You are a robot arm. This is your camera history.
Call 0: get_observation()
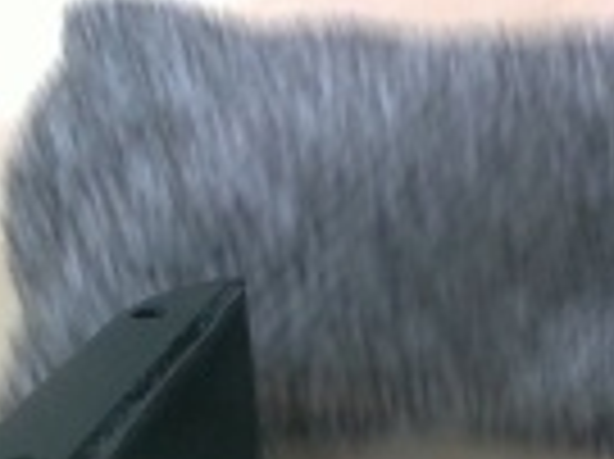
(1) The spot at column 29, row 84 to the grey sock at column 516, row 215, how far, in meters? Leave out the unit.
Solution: 0.11
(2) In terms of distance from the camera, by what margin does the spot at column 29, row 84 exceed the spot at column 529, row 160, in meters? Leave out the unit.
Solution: 0.07
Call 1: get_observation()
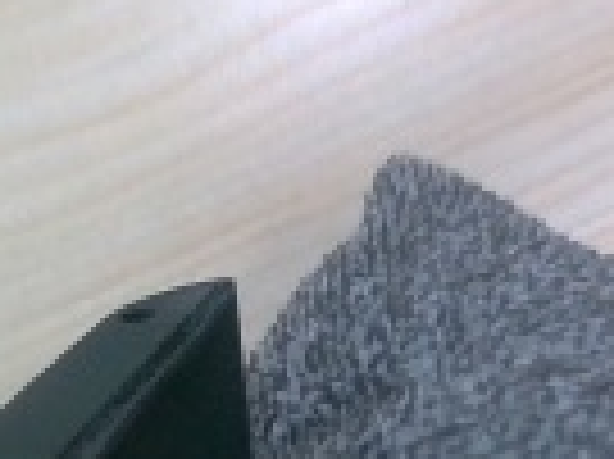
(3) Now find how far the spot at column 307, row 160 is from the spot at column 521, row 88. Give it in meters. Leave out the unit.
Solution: 0.04
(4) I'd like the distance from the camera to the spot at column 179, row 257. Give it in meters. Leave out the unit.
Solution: 0.18
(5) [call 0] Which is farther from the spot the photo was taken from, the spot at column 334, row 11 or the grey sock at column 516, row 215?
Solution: spot at column 334, row 11
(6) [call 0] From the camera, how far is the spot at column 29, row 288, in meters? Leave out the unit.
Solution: 0.14
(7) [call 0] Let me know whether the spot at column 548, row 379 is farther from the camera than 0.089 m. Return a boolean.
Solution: true
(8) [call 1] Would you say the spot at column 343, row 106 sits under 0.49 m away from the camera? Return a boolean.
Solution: true
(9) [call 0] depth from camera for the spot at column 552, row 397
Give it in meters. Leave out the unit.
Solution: 0.14
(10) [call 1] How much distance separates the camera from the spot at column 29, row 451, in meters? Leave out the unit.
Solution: 0.07
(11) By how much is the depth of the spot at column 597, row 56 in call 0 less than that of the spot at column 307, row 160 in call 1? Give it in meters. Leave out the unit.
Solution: 0.05
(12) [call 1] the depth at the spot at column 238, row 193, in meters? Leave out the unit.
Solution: 0.19
